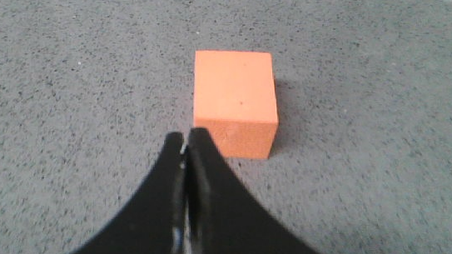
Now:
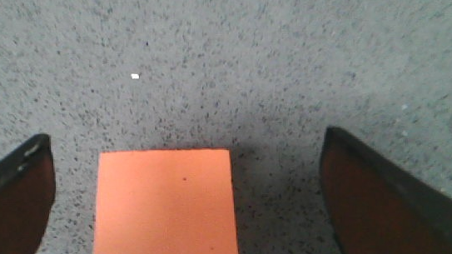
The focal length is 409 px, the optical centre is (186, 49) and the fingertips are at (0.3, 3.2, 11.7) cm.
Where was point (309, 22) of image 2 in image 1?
[327, 13]
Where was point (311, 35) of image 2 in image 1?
[328, 20]
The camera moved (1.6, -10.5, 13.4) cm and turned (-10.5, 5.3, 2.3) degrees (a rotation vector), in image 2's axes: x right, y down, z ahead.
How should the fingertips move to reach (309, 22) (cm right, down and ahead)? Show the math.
Same point in image 1: (327, 13)
Lens distortion: small
Corrected for the turn = (327, 13) rotated by (10.5, -5.3, -2.3) degrees = (287, -68)
Disparity in y = -68 - 22 = -90 px
Pixels from centre = -68 - 49 = -117 px
Depth = (focal length × move down - pixels from centre × move ahead) / disparity = (409 × (-10.5) - (-117) × 13.4) / (-90) = (-4294.5 - (-1567.8)) / (-90) = -2726.7 / (-90) = 30.3 cm
Right of the camera = (x - centre x) × depth / focal length = (309 - 186) × 30.3 / 409 = 9.1 cm
Down from the camera = (y - centre y) × depth / focal length = (22 - 49) × 30.3 / 409 = -2.0 cm
Offset = (right, down, depth) - fingertips = (9.1, -2.0, 30.3) - (0.3, 3.2, 11.7) = (8.8, -5.2, 18.6) cm
If I closed now, would that point be between the fingertips? no
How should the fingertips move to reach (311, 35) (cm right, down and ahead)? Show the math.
Same point in image 1: (328, 20)
Lens distortion: small
Corrected for the turn = (328, 20) rotated by (10.5, -5.3, -2.3) degrees = (288, -60)
Disparity in y = -60 - 35 = -95 px
Pixels from centre = -60 - 49 = -109 px
Depth = (focal length × move down - pixels from centre × move ahead) / disparity = (409 × (-10.5) - (-109) × 13.4) / (-95) = (-4294.5 - (-1460.6)) / (-95) = -2833.9 / (-95) = 29.8 cm
Right of the camera = (x - centre x) × depth / focal length = (311 - 186) × 29.8 / 409 = 9.1 cm
Down from the camera = (y - centre y) × depth / focal length = (35 - 49) × 29.8 / 409 = -1.0 cm
Offset = (right, down, depth) - fingertips = (9.1, -1.0, 29.8) - (0.3, 3.2, 11.7) = (8.8, -4.2, 18.1) cm
If I closed now, would that point be between the fingertips? no
